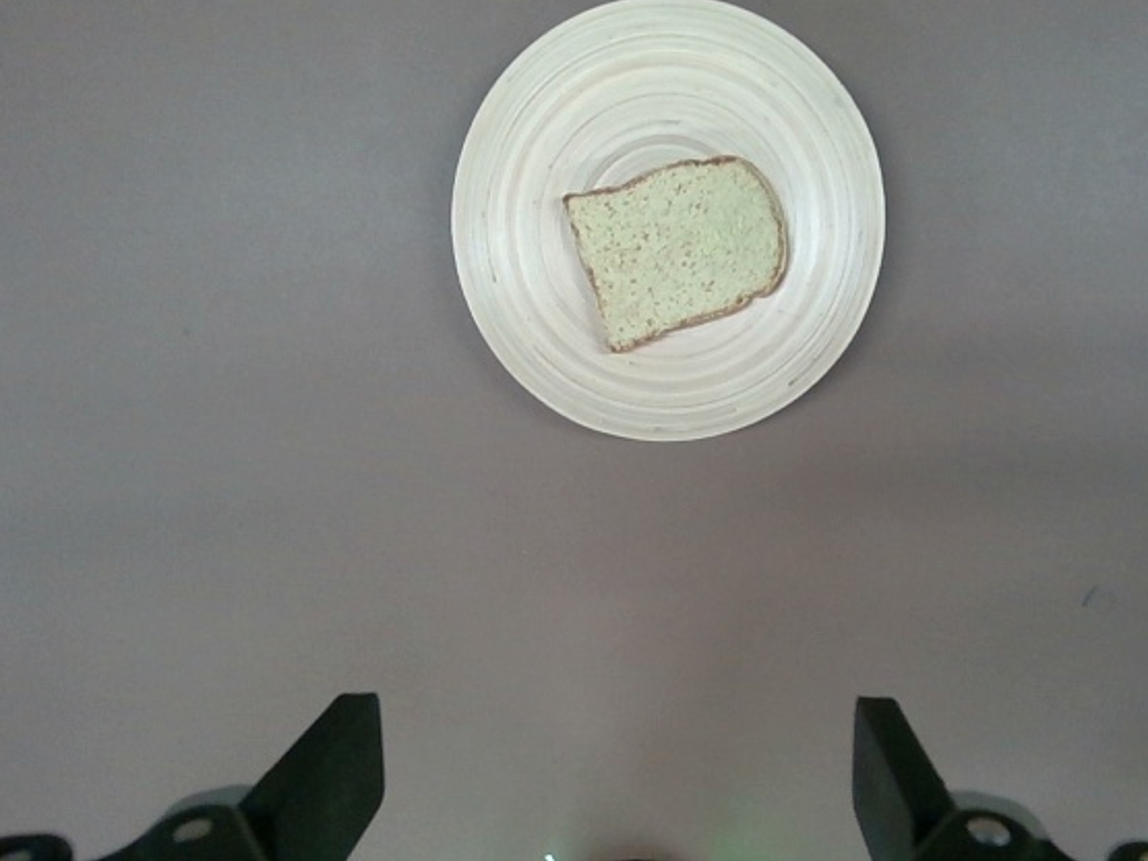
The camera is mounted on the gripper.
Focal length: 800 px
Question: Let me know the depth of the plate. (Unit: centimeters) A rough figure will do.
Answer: 56 cm.

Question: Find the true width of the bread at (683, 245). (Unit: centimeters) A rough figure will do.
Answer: 14 cm.

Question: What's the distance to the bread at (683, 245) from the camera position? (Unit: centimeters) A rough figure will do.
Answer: 58 cm.

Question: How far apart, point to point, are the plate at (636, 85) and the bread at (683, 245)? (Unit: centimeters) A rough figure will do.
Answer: 11 cm.

